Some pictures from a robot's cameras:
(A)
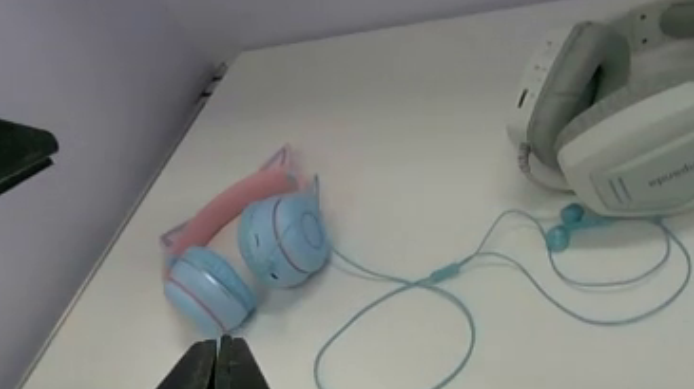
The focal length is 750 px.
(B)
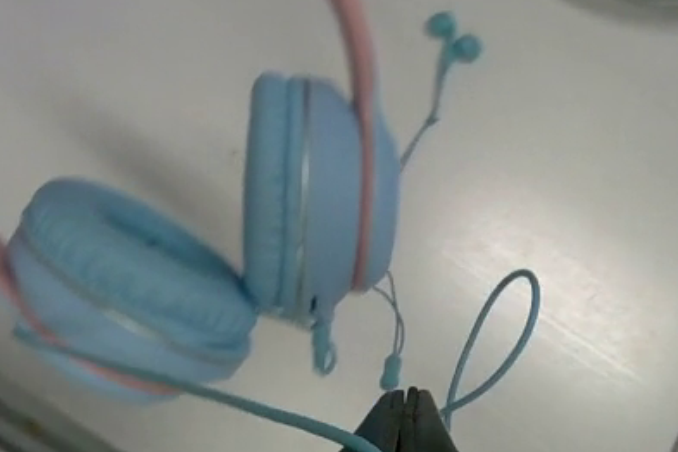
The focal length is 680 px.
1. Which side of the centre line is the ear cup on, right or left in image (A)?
Left.
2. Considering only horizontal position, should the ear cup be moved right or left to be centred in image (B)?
Right.
